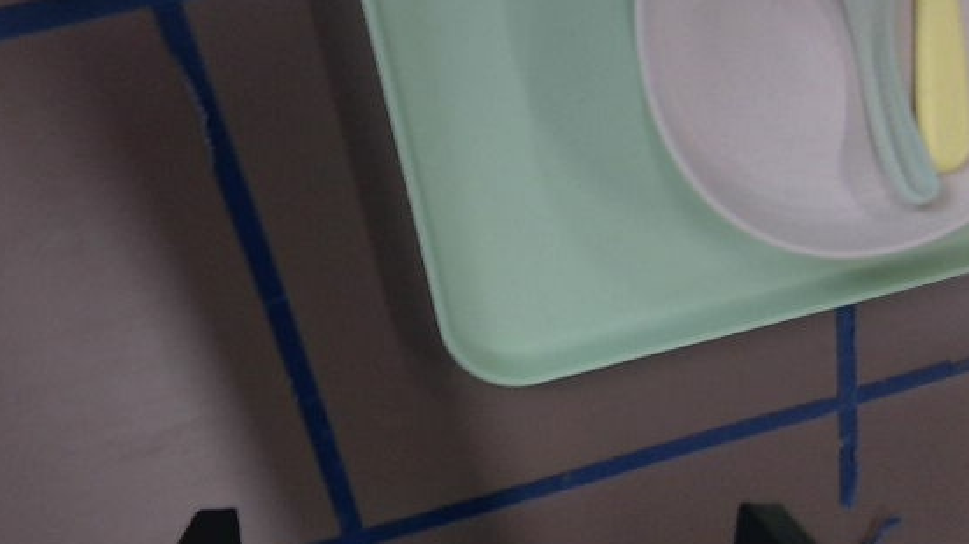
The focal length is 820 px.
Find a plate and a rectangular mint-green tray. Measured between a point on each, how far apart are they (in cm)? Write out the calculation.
Plate: at (746, 50), depth ≈ 31.4 cm
Rectangular mint-green tray: at (574, 253), depth ≈ 33.4 cm
Gap across the image ≈ 9.9 cm
Depth gap = 33.4 - 31.4 = 2.0 cm
Distance = √(gap across the image² + depth gap²) = √(9.9² + 2.0²) = 10.1 cm
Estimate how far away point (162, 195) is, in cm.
29.9
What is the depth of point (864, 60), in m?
0.323
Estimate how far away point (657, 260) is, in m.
0.341
